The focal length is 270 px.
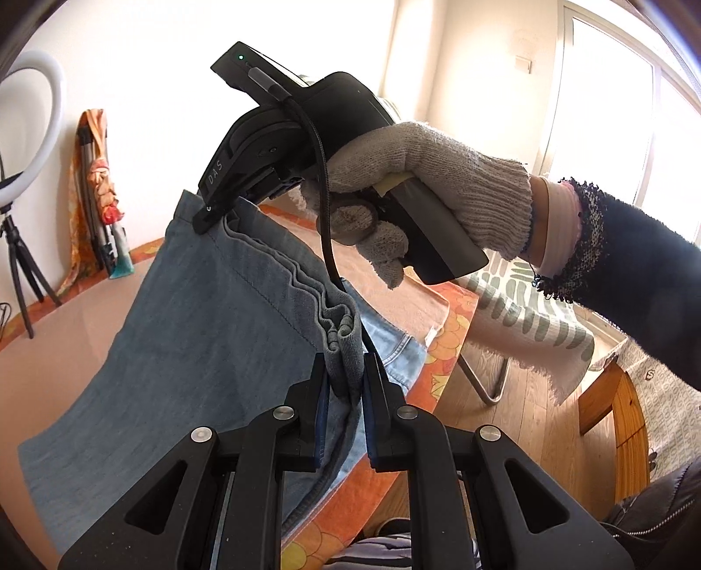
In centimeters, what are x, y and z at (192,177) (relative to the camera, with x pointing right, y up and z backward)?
(-33.4, 24.9, -47.9)

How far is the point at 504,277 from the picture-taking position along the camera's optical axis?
706 millimetres

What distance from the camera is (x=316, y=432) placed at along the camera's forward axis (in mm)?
71

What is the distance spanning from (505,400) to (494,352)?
330 mm

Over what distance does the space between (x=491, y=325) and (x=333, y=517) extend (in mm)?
478

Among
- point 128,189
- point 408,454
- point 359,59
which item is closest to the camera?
point 408,454

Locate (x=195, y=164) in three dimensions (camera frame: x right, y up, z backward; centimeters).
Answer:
(-32.4, 27.4, -46.8)

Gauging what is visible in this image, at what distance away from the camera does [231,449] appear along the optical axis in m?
0.064

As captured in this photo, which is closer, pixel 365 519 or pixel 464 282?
pixel 365 519

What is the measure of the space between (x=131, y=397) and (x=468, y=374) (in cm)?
73.1

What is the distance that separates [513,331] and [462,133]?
108.5 cm

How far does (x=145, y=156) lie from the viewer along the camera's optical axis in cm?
35.8

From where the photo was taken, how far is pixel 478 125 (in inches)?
40.04

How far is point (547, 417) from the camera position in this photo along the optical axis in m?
0.660

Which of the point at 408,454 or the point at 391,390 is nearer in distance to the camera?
the point at 408,454

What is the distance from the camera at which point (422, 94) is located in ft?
3.275

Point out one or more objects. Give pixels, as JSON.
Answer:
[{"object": "pants", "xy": [189, 351]}]

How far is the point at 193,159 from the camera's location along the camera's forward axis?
0.457 metres
